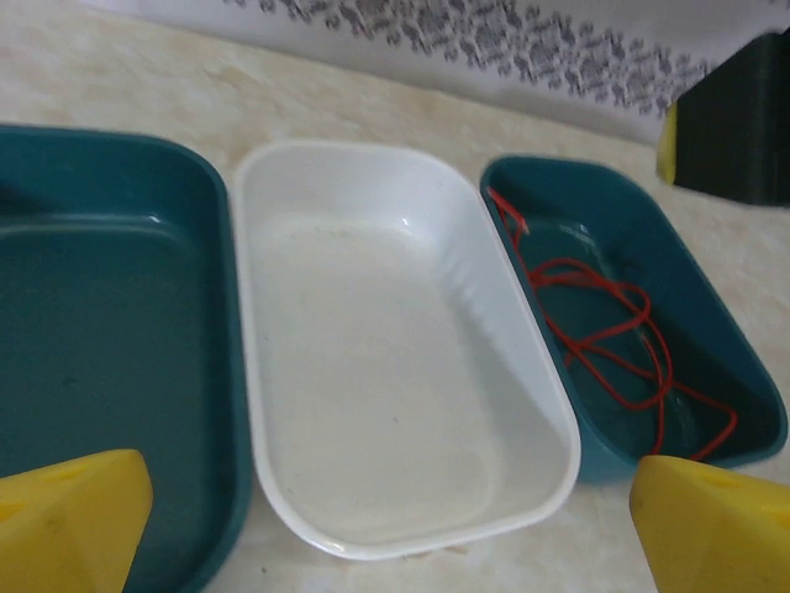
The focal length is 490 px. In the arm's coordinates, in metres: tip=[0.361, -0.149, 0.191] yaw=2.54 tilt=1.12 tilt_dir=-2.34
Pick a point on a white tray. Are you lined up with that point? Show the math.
White tray: at (412, 419)
Going straight down, the gripper lands at: (270, 581)
Gap right in the picture ~ 0.072 m
Gap up in the picture ~ 0.089 m
Picture right, in the arm's axes = (cos(yaw), sin(yaw)) = (cos(2.54), sin(2.54)) = (-0.824, 0.566)
Picture up, in the arm's axes = (-sin(yaw), cos(yaw)) = (-0.566, -0.824)
Move = gap right * picture right + gap up * picture up = 0.072 * (-0.824, 0.566) + 0.089 * (-0.566, -0.824) = (-0.110, -0.033) m
Goal = tip + move = (0.361, -0.149) + (-0.110, -0.033) = (0.251, -0.182) m
Distance to move = sqrt((-0.110)**2 + (-0.033)**2) = 0.115 m
Lined up (within 0.02 m)? 0.115 >= 0.02, so no
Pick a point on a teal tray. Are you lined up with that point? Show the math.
Teal tray: at (121, 332)
Going straight down, the gripper lands at: (270, 581)
Gap right in the picture ~ -0.101 m
Gap up in the picture ~ 0.117 m
Picture right, in the arm's axes = (cos(yaw), sin(yaw)) = (cos(2.54), sin(2.54)) = (-0.824, 0.566)
Picture up, in the arm's axes = (-sin(yaw), cos(yaw)) = (-0.566, -0.824)
Move = gap right * picture right + gap up * picture up = -0.101 * (-0.824, 0.566) + 0.117 * (-0.566, -0.824) = (0.017, -0.154) m
Goal = tip + move = (0.361, -0.149) + (0.017, -0.154) = (0.378, -0.303) m
Distance to move = sqrt(0.017**2 + (-0.154)**2) = 0.155 m
Lined up (within 0.02 m)? 0.155 >= 0.02, so no
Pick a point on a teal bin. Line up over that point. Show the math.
Teal bin: at (588, 215)
Going straight down, the gripper lands at: (270, 581)
Gap right in the picture ~ 0.229 m
Gap up in the picture ~ 0.287 m
Picture right, in the arm's axes = (cos(yaw), sin(yaw)) = (cos(2.54), sin(2.54)) = (-0.824, 0.566)
Picture up, in the arm's axes = (-sin(yaw), cos(yaw)) = (-0.566, -0.824)
Move = gap right * picture right + gap up * picture up = 0.229 * (-0.824, 0.566) + 0.287 * (-0.566, -0.824) = (-0.351, -0.107) m
Goal = tip + move = (0.361, -0.149) + (-0.351, -0.107) = (0.010, -0.256) m
Distance to move = sqrt((-0.351)**2 + (-0.107)**2) = 0.367 m
Already lined up (within 0.02 m)? 0.367 >= 0.02, so no
